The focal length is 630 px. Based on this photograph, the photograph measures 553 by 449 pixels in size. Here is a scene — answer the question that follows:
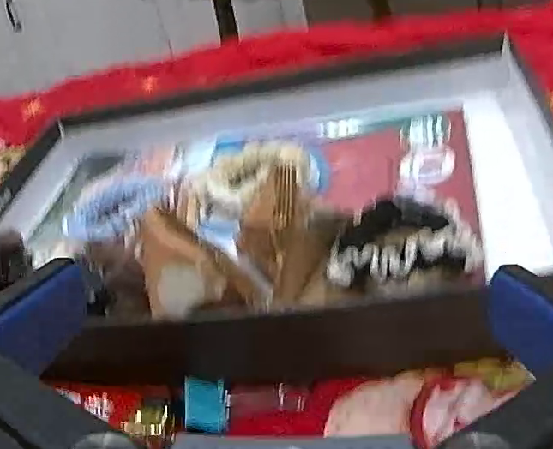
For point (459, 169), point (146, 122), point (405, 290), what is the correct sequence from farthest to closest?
point (146, 122) → point (459, 169) → point (405, 290)

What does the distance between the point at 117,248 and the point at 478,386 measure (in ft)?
0.57

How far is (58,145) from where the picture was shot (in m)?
0.45

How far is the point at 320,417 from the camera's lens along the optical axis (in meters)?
0.24

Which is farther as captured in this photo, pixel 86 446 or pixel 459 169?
pixel 459 169

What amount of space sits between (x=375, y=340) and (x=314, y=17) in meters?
1.32

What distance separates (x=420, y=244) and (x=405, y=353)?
44mm

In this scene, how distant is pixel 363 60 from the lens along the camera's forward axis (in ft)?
1.30

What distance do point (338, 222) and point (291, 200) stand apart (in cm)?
3.4

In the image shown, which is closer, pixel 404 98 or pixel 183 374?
pixel 183 374

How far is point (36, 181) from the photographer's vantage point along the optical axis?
1.371 feet

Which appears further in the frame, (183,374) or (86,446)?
(183,374)

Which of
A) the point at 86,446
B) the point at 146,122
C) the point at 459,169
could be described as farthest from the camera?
the point at 146,122

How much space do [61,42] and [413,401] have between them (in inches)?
76.55

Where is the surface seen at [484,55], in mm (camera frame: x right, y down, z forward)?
(132, -104, 380)

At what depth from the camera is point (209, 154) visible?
41.2 centimetres

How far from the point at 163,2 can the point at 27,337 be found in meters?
1.85

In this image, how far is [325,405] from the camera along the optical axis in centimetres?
24.0

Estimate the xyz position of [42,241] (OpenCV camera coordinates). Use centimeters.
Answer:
(-14.3, 1.4, 37.7)

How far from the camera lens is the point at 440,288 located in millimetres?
215

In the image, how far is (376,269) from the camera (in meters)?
0.25

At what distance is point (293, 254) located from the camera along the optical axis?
279mm

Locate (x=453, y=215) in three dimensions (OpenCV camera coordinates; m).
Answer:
(0.079, -0.003, 0.280)
